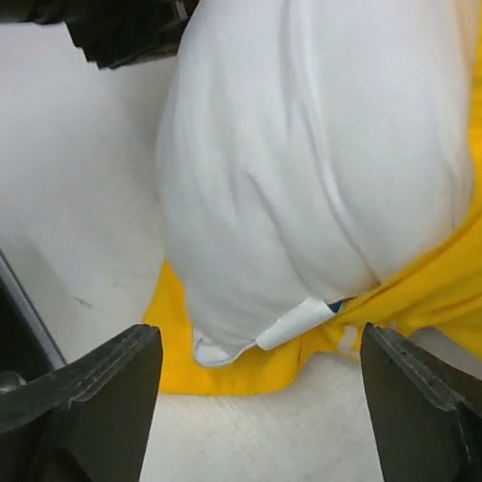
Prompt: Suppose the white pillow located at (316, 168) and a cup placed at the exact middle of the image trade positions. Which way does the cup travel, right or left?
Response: right

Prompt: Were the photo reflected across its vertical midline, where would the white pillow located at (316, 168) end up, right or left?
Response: left

